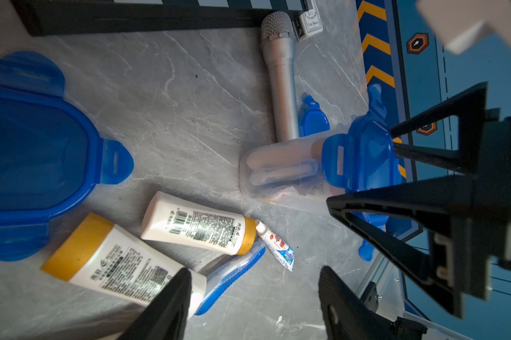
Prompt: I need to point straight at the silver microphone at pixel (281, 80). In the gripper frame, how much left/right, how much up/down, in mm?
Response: Right 33mm; up 71mm

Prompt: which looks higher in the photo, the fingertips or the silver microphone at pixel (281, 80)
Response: The silver microphone at pixel (281, 80)

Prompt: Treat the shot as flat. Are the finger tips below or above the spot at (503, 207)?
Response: Below

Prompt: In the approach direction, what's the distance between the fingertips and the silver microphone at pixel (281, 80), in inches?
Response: Around 8.7in

